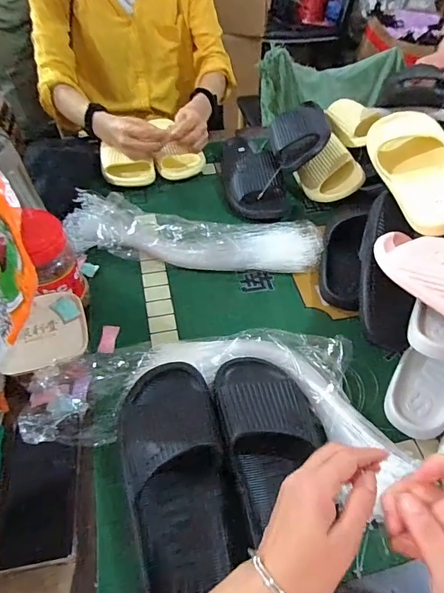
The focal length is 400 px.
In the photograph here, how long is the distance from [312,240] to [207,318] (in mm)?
225

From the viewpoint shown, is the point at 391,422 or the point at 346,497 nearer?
the point at 346,497

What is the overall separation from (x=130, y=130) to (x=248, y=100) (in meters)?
0.99

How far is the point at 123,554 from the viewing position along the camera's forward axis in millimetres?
386

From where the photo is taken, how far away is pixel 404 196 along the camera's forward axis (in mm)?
600

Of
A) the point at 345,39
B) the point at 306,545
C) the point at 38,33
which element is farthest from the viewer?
the point at 345,39

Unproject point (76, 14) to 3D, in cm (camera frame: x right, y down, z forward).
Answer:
(-30.6, -59.5, 94.1)

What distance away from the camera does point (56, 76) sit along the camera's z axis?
90.8 cm

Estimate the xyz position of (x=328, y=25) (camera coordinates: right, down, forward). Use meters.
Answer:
(0.561, -1.392, 2.169)

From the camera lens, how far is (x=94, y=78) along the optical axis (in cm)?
100.6

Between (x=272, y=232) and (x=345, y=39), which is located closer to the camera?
(x=272, y=232)

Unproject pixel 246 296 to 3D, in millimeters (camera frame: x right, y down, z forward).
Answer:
(41, 2, 639)

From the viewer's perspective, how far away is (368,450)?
0.29 metres

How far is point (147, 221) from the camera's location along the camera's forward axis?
69.5 centimetres

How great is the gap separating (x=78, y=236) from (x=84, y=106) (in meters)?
0.37

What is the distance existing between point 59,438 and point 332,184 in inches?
24.41

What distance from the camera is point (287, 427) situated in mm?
427

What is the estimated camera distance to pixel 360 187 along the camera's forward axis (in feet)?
2.49

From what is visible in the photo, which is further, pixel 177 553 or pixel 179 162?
pixel 179 162

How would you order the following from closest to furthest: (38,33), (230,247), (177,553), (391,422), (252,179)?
(177,553) → (391,422) → (230,247) → (252,179) → (38,33)

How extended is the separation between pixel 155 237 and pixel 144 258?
41mm

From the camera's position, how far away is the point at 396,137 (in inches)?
25.60

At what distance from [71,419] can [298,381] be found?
0.27 metres
